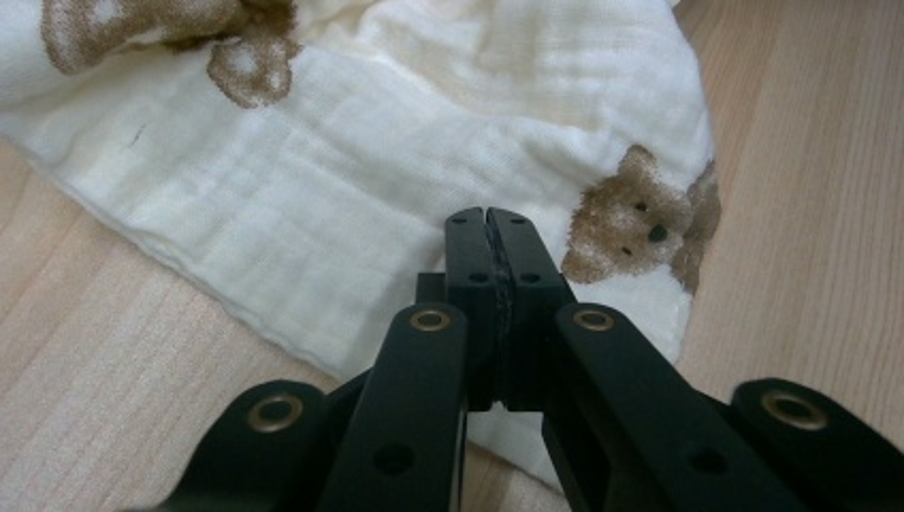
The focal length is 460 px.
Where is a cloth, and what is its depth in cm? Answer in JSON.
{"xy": [273, 133], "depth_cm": 10.0}
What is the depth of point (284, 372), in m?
0.098
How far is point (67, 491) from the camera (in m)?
0.086
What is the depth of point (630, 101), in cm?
10.2
